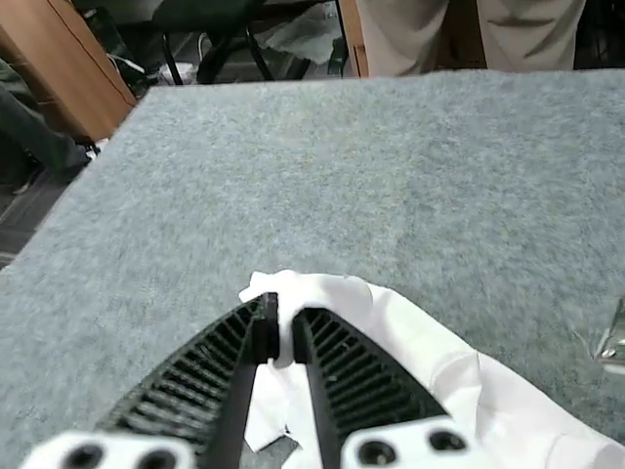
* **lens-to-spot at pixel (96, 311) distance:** 45.9cm.
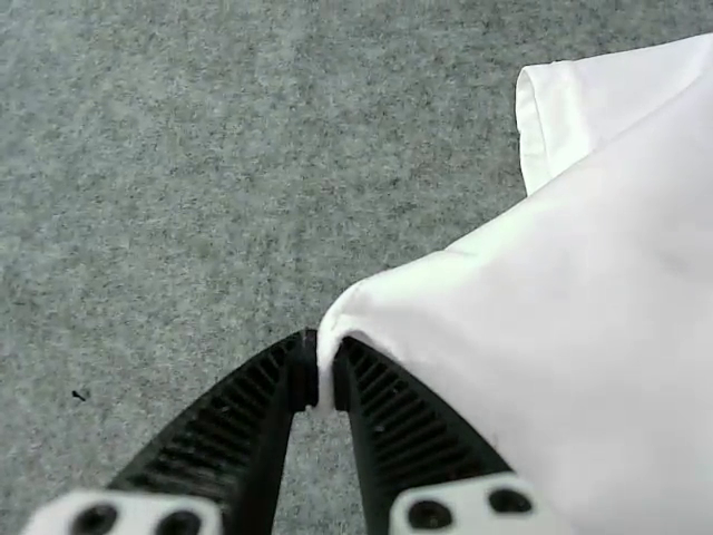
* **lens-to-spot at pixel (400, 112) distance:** 22.4cm.
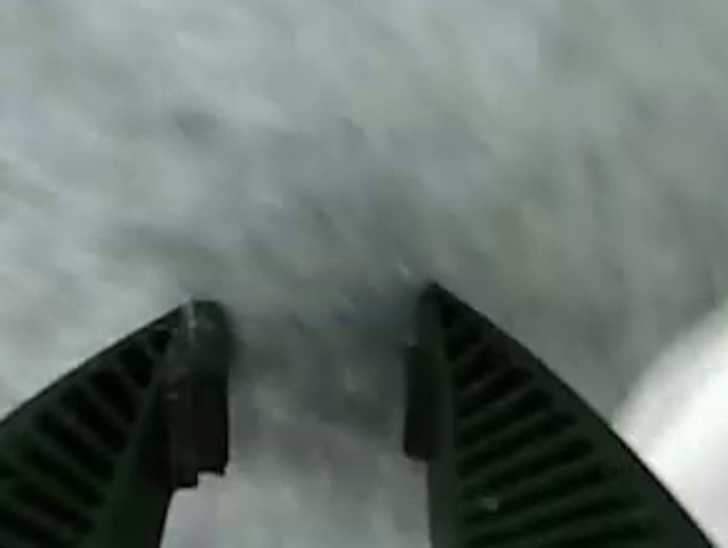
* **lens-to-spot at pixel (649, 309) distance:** 14.8cm.
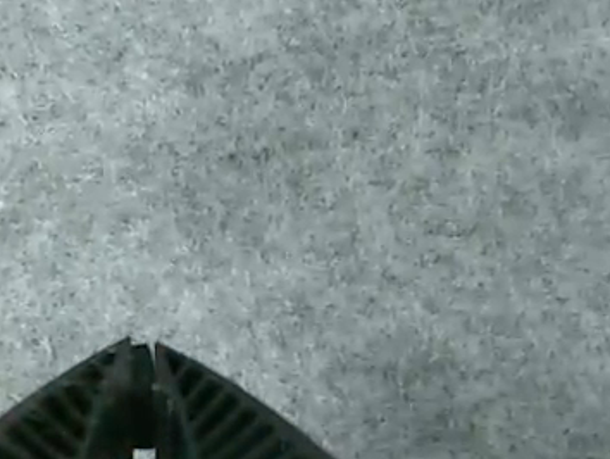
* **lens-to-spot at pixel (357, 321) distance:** 16.1cm.
